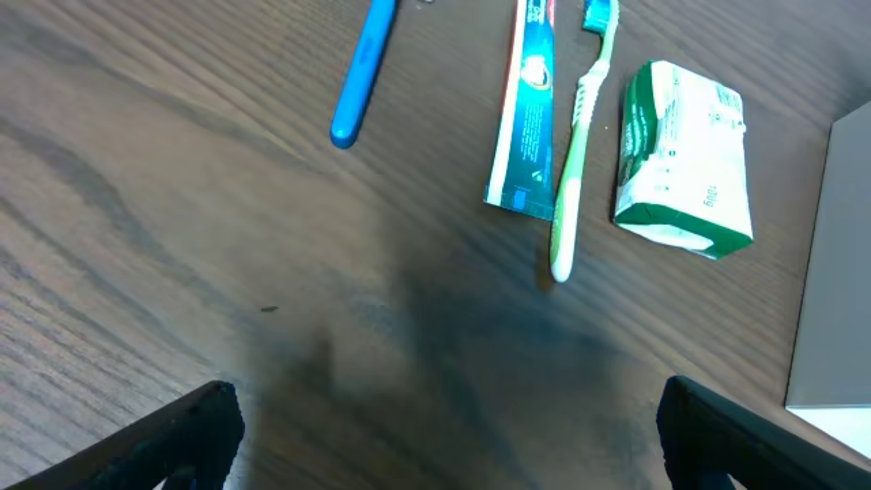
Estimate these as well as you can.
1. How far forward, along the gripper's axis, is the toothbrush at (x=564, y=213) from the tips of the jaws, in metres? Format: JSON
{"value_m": 0.112}
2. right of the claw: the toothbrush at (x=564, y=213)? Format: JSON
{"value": true}
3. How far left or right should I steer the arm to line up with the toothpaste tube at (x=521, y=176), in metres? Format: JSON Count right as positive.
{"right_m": 0.038}
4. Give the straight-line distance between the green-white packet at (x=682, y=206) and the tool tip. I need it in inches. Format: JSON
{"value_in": 5.7}
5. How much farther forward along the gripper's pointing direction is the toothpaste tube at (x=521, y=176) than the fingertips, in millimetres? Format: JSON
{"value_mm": 123}
